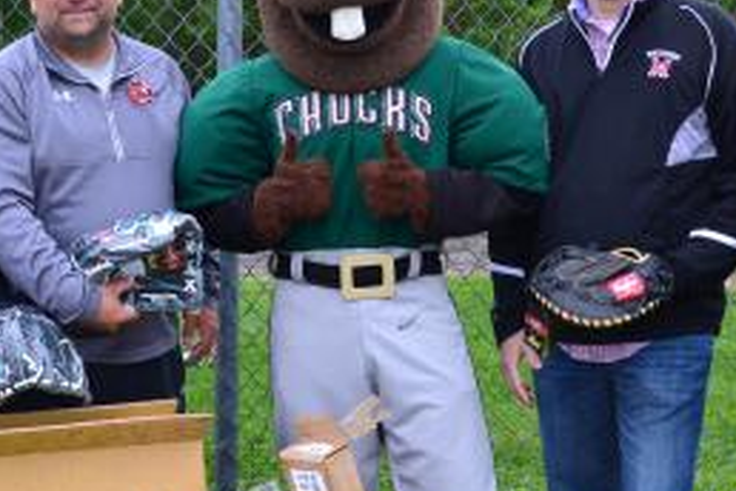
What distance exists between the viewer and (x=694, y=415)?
338 cm

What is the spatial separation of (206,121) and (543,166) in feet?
2.56

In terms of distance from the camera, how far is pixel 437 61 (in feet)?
11.0

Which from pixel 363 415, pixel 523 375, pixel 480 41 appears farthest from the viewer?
pixel 480 41

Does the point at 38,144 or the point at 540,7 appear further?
the point at 540,7

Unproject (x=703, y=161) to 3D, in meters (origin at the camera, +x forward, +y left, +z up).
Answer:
(3.37, -0.77, 0.19)

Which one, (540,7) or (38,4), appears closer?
(38,4)

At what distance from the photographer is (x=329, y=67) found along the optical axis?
329 cm

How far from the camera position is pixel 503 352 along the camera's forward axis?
3.57m

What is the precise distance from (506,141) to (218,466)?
1235 millimetres

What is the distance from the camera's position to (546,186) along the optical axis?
3.38 metres

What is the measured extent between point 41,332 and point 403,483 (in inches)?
35.0

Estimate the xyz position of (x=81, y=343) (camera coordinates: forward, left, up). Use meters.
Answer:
(3.34, 0.66, -0.23)

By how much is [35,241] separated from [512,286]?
115 cm

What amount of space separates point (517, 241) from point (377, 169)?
0.50 m

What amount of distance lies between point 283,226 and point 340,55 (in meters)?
0.41

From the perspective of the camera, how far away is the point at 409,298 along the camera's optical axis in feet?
10.8

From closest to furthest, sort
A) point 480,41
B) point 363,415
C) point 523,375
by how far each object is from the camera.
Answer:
point 363,415
point 523,375
point 480,41

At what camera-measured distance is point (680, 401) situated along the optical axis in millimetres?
3365

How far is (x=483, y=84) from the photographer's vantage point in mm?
3324

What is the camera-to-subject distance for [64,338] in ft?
10.3

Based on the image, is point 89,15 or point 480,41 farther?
point 480,41

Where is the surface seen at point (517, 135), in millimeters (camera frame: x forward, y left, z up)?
(3302, -339, 250)
